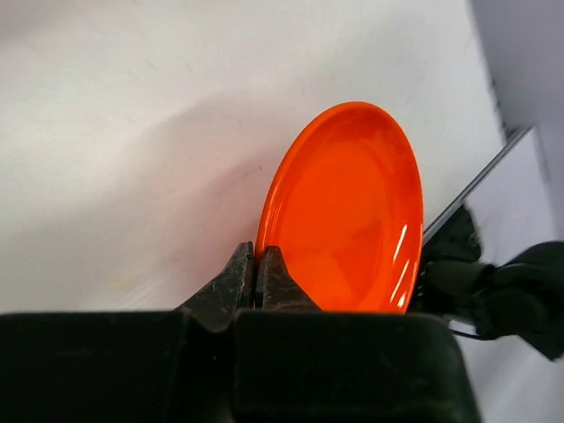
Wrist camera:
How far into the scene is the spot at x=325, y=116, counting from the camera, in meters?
I'd say 0.154 m.
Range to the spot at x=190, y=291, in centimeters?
About 23.9 cm.
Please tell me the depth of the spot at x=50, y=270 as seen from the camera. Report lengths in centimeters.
It's 19.4 cm away.
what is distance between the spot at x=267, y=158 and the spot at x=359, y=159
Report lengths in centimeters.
9.4 cm
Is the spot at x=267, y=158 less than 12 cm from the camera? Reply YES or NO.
NO
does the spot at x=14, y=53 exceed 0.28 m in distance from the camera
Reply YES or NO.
NO
